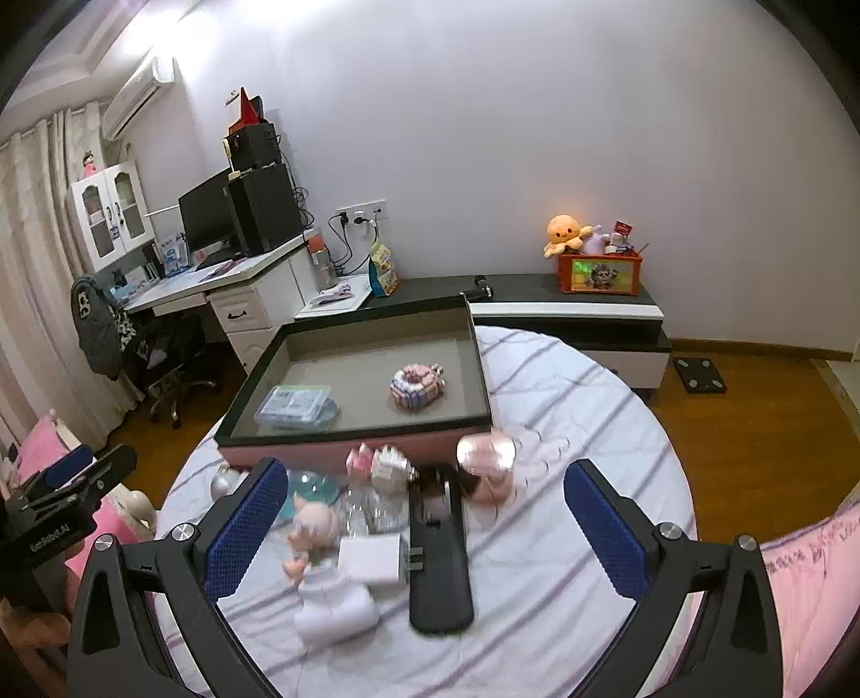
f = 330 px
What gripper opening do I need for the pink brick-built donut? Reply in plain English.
A grasp on the pink brick-built donut requires a jaw opening of about 2.3 in.
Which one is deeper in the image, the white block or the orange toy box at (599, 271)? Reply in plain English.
Of the pair the orange toy box at (599, 271) and the white block, the one farther out is the orange toy box.
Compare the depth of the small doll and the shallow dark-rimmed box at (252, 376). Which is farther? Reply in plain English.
Seen from the camera, of the small doll and the shallow dark-rimmed box at (252, 376) the further one is the shallow dark-rimmed box.
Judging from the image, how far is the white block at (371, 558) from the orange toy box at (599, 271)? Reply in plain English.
The direct distance between the white block and the orange toy box at (599, 271) works out to 47.6 in.
